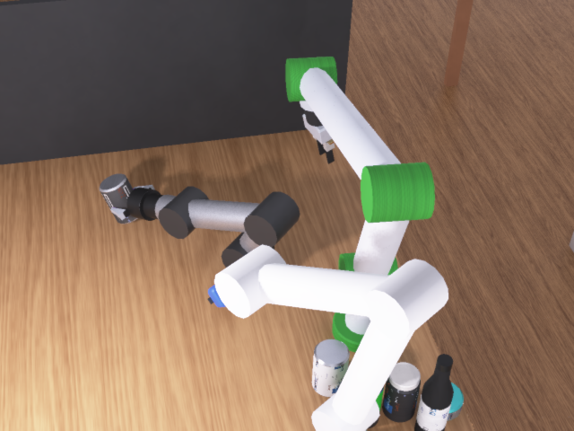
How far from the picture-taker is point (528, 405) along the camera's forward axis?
2.933m

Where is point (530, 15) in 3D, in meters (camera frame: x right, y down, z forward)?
(1.389, -1.138, 4.928)

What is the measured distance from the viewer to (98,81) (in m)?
2.282

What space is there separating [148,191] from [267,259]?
709 mm

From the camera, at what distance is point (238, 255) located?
1961 millimetres

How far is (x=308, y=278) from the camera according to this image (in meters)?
1.396

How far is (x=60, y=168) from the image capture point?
2.384 m

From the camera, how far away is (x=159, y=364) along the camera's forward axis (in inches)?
74.47

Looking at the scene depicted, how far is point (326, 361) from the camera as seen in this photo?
1.769 m

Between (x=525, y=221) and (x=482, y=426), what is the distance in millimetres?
1074

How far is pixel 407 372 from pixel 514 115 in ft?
8.937

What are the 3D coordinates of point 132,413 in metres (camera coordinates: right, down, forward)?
(-0.321, 0.411, 1.795)

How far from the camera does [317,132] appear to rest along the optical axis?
7.087 feet

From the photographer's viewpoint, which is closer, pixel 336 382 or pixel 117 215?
pixel 336 382

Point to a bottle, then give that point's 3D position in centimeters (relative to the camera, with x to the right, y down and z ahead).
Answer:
[436, 398], at (28.7, 35.1, 166.2)

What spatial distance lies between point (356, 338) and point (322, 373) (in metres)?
0.159

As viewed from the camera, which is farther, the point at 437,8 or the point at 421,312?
the point at 437,8

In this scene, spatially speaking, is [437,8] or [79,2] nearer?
[79,2]
